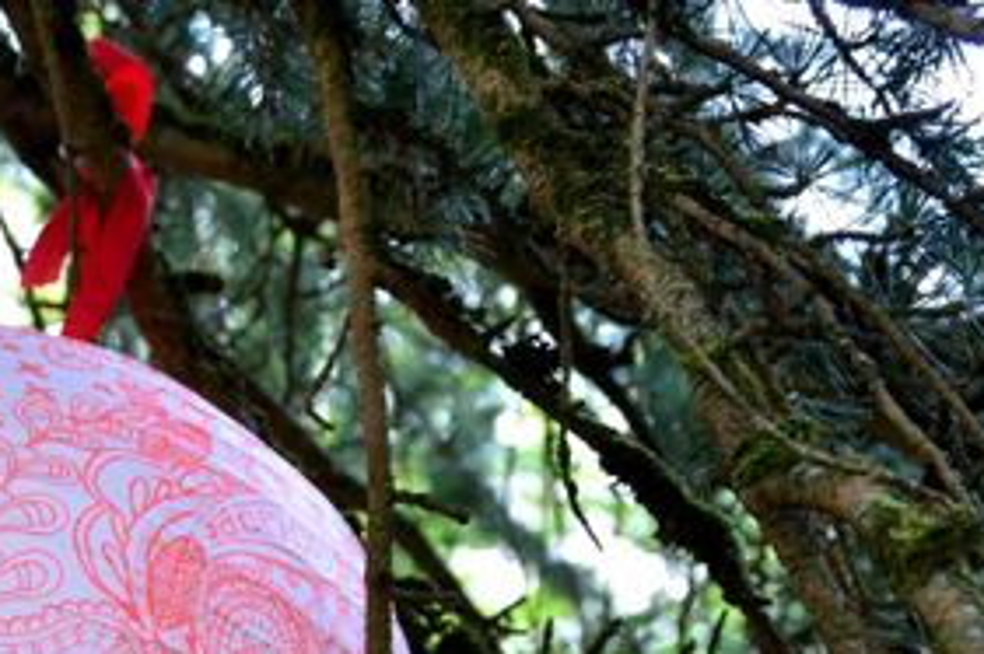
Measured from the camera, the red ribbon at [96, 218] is 2.0 m away.
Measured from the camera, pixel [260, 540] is 1.7 m away.
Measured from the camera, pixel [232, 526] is 1.7 m away.
